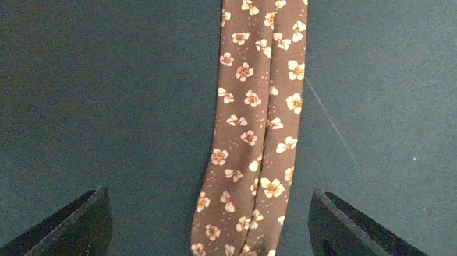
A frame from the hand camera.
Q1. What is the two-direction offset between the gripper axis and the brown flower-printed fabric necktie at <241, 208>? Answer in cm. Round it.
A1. right by 2 cm, down by 6 cm

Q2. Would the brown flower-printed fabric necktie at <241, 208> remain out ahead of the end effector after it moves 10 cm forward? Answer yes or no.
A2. no

